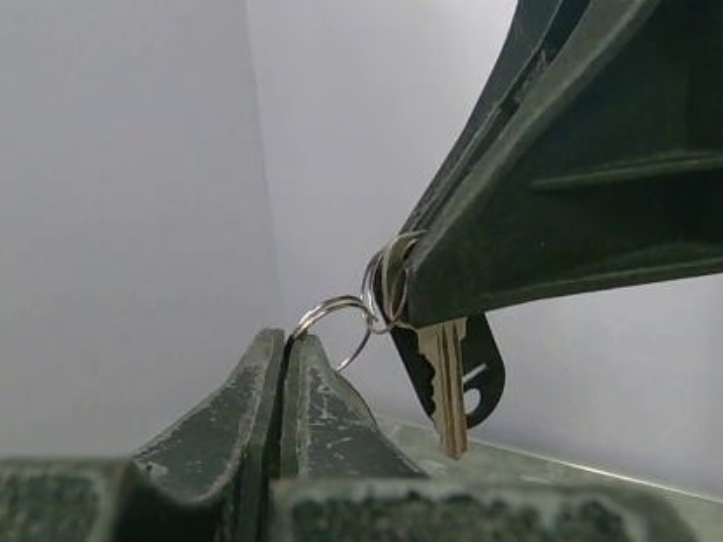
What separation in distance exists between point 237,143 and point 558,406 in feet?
1.698

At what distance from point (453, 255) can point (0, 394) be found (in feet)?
2.191

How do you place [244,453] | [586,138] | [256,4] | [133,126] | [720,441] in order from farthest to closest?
[256,4] → [133,126] → [720,441] → [586,138] → [244,453]

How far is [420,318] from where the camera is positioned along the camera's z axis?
13.9cm

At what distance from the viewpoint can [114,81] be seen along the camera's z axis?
0.734 meters

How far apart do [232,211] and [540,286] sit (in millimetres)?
790

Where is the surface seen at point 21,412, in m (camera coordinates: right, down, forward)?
(-0.355, 0.147, 0.690)

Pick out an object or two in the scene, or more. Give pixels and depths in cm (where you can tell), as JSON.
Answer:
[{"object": "keys", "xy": [450, 379], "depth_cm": 15.2}, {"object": "keyring", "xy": [337, 319]}]

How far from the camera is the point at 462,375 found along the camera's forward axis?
0.511 ft

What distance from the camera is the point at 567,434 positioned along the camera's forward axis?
0.805 meters

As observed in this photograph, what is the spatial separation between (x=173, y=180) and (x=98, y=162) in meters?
0.106

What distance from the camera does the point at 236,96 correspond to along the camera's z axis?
2.902 ft

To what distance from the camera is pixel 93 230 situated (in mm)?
736

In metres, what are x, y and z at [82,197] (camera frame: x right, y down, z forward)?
(-0.302, -0.079, 0.721)

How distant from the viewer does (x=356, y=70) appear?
2.693 feet

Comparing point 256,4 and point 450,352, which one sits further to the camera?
point 256,4

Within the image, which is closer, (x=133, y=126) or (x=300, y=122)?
(x=133, y=126)

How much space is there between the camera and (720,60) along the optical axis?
0.475ft
